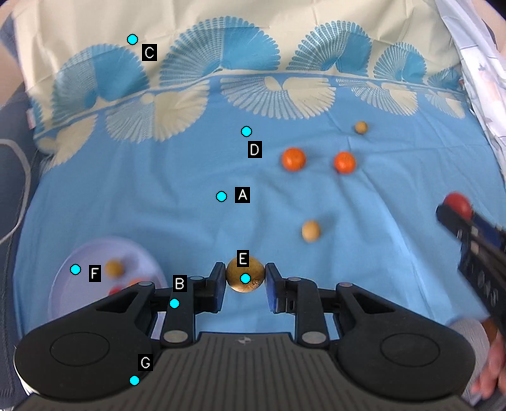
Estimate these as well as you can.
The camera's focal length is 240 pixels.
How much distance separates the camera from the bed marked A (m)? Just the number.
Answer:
0.351
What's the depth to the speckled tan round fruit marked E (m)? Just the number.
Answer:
0.130
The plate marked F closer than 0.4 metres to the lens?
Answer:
yes
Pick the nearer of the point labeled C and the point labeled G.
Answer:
point labeled G
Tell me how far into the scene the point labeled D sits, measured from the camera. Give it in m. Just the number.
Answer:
0.419
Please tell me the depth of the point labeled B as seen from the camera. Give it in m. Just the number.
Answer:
0.079
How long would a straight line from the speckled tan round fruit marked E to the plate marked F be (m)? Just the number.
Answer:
0.294
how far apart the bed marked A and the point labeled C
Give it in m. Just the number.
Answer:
0.401
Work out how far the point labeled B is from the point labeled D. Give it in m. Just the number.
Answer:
0.387
